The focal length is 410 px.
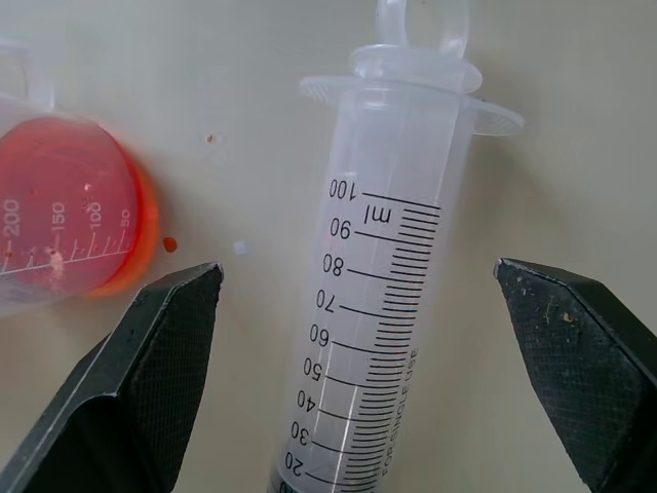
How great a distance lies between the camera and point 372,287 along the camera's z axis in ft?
0.359

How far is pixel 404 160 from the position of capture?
105 millimetres

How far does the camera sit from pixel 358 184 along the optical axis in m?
0.108

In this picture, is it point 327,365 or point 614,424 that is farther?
point 327,365

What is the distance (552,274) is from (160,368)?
7.5cm

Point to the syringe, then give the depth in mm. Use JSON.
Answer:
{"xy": [374, 309], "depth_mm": 110}

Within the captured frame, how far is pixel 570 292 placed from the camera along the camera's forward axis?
73 millimetres

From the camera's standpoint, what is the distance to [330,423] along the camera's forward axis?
11.8 centimetres

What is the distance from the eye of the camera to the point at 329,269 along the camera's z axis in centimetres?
11.5

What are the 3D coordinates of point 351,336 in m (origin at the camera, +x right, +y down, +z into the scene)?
(0.008, 0.025, 0.112)

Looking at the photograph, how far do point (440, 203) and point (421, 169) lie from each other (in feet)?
0.036

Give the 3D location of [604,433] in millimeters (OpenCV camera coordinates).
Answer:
(45, 30, 64)

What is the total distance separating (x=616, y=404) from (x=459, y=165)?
0.067m

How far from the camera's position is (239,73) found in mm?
142

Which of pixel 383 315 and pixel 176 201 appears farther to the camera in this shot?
pixel 176 201

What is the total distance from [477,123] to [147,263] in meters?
0.128

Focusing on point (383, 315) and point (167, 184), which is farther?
point (167, 184)

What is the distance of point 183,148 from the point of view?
15.1 cm
